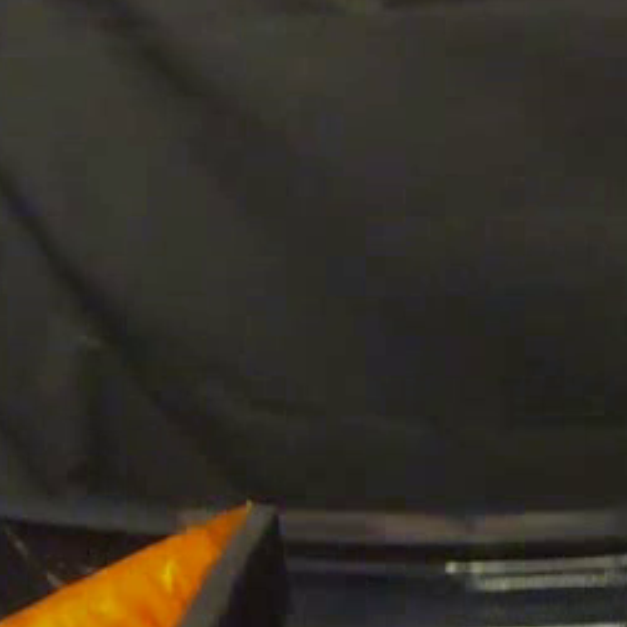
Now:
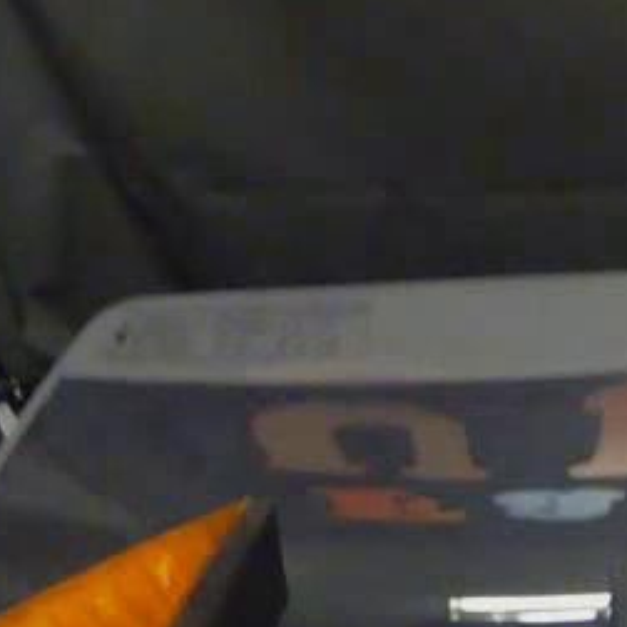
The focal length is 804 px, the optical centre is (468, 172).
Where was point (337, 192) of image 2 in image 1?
[375, 421]
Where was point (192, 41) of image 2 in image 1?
[211, 276]
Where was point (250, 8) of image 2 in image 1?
[270, 252]
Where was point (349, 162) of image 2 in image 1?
[387, 398]
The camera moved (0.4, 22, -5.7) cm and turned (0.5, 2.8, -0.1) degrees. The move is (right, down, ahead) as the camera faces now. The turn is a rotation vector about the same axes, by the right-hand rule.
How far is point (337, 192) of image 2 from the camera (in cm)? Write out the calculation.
Same point in image 1: (375, 421)
Lens distortion: too large to triangulate
Estimated depth ≈ 67.7 cm
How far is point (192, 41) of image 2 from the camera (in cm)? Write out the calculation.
Same point in image 1: (211, 276)
Lens distortion: too large to triangulate
Estimated depth ≈ 63.0 cm
